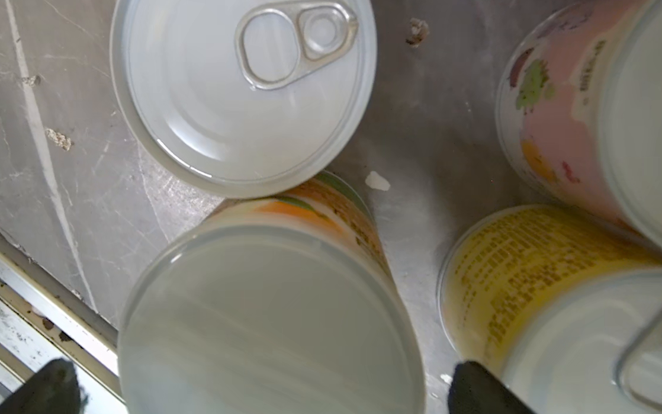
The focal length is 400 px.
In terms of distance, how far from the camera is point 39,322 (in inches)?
7.66

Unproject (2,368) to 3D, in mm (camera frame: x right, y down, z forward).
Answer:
(-173, 81, 194)

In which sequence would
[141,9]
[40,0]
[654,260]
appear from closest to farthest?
[141,9] → [654,260] → [40,0]

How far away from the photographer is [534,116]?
137 mm

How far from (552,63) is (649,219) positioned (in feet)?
0.15

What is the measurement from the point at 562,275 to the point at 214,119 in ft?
0.34

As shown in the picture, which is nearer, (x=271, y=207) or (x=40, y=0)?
(x=271, y=207)

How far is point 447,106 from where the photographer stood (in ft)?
0.55

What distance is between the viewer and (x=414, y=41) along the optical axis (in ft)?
0.53

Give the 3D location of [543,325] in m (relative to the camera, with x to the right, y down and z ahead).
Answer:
(0.054, 0.028, 0.123)

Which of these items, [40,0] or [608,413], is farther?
[40,0]

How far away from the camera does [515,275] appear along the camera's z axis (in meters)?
0.14

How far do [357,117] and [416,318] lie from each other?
0.11 meters

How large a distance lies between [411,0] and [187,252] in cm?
12.5

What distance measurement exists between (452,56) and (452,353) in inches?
4.61

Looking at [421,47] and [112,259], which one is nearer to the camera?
[421,47]

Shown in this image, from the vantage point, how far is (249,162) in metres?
0.11

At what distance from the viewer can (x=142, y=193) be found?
17.5cm

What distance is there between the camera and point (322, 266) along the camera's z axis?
95 millimetres

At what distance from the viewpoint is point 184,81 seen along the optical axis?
105mm

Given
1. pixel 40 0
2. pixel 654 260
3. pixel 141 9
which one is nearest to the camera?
pixel 141 9

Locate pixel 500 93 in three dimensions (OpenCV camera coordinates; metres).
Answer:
(0.063, -0.041, 0.163)

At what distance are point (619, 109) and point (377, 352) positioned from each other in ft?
0.26
